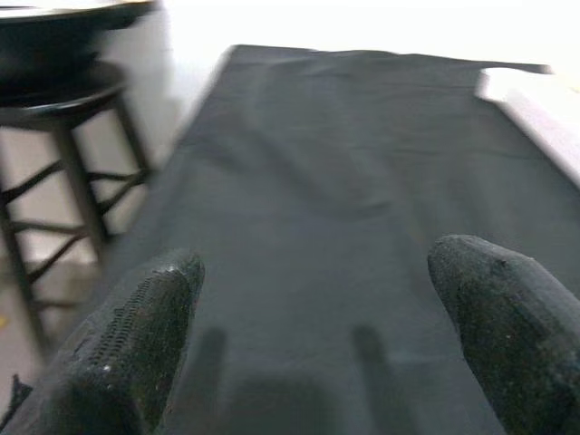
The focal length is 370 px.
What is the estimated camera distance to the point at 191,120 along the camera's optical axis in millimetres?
444

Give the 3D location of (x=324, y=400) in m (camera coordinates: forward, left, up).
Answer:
(0.192, -0.016, -0.096)

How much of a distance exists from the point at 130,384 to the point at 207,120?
410 mm

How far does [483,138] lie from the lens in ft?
1.40

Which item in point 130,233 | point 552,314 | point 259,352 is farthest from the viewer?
point 130,233

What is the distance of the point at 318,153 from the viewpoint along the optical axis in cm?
38.4

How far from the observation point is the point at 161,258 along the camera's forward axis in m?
0.09

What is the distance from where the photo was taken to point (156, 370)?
2.76 inches

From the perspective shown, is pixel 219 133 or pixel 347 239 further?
pixel 219 133

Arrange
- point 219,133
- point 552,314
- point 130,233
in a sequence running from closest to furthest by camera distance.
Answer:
point 552,314 < point 130,233 < point 219,133

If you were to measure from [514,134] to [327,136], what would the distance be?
224mm

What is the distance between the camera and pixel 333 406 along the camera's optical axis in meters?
0.19

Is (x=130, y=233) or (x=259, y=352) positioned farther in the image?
(x=130, y=233)

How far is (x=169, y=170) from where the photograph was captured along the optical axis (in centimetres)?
34.8

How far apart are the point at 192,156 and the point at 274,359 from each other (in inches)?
9.12

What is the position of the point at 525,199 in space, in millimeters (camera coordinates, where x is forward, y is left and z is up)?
(335, -212, 15)

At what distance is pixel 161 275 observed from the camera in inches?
3.22

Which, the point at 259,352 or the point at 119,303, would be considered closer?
the point at 119,303

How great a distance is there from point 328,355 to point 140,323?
16.3 centimetres

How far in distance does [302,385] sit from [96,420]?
0.15 m

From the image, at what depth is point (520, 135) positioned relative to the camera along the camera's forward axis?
0.43m

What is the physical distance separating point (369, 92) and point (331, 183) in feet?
0.80

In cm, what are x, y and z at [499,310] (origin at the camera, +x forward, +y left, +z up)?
(7.2, -4.0, -1.8)
